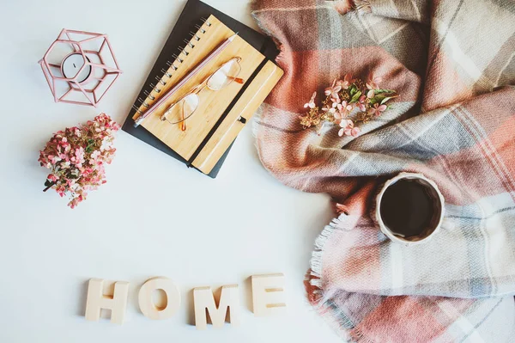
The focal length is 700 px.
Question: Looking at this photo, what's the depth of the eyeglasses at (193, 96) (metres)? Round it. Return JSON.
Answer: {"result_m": 0.92}

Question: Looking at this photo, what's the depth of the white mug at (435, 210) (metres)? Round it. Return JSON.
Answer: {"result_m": 0.91}

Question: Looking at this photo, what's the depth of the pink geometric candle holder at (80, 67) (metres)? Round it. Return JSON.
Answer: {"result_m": 0.91}

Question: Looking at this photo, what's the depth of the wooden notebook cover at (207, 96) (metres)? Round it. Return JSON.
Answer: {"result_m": 0.93}

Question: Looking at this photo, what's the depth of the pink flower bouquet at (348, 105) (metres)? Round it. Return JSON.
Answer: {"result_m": 0.95}

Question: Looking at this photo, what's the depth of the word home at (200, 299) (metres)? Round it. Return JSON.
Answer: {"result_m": 0.93}

